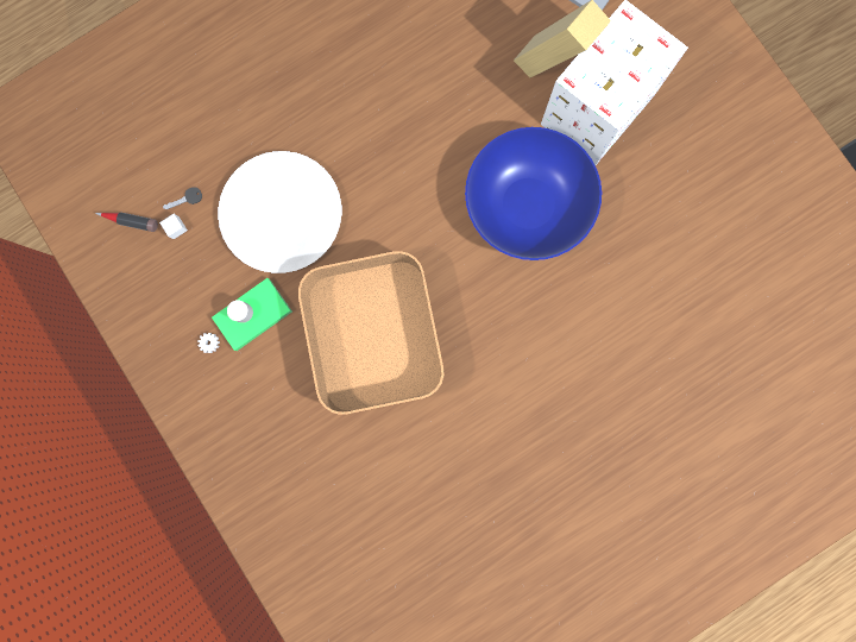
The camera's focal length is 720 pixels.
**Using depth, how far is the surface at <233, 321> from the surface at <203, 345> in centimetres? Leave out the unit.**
5.3

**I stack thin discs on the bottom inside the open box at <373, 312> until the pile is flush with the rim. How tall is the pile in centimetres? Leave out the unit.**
6.3

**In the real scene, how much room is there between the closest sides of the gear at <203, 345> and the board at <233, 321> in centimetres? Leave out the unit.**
1.0

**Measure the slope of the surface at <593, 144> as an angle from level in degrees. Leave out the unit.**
90

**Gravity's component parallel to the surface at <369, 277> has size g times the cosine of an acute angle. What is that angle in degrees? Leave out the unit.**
90

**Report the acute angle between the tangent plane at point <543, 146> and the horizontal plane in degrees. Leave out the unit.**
54

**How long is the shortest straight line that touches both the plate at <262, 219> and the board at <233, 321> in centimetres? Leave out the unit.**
0.8

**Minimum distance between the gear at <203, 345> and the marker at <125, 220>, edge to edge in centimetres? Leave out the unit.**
15.9

